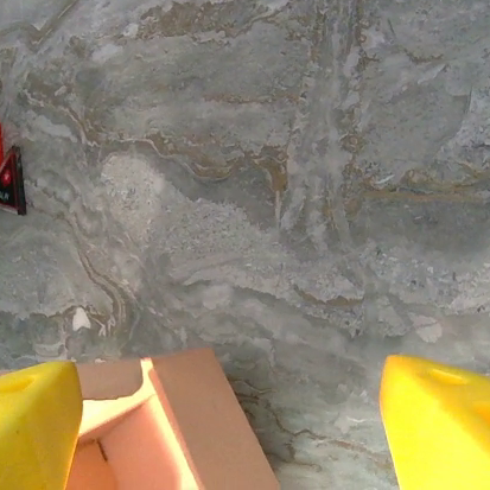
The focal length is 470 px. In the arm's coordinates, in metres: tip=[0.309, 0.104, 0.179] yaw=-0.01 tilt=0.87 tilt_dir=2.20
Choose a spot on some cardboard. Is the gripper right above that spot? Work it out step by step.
Cardboard: at (154, 398)
Going straight down, the gripper lands at: (426, 334)
Gap right in the picture ≈ -0.107 m
Gap up in the picture ≈ -0.026 m
Picture right, in the arm's axes = (cos(yaw), sin(yaw)) = (cos(-0.01), sin(-0.01)) = (1.000, -0.010)
Picture up, in the arm's axes = (-sin(yaw), cos(yaw)) = (0.010, 1.000)
Move = gap right × picture right + gap up × picture up = -0.107 × (1.000, -0.010) + (-0.026) × (0.010, 1.000) = (-0.107, -0.025) m
New position = tip + move = (0.309, 0.104) + (-0.107, -0.025) = (0.202, 0.079) m
Length of the move = √((-0.107)² + (-0.025)²) = 0.110 m
Lined up (within 0.02 m)? 0.110 ≥ 0.02, so no
